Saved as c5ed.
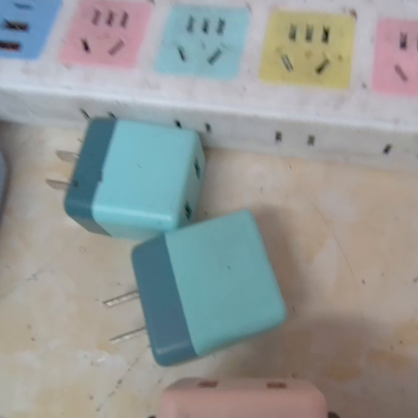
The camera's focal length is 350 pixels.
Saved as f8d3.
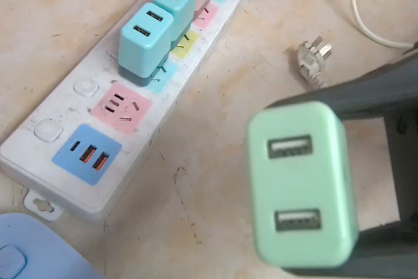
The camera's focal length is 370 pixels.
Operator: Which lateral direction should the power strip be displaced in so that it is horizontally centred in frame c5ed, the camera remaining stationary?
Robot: Left
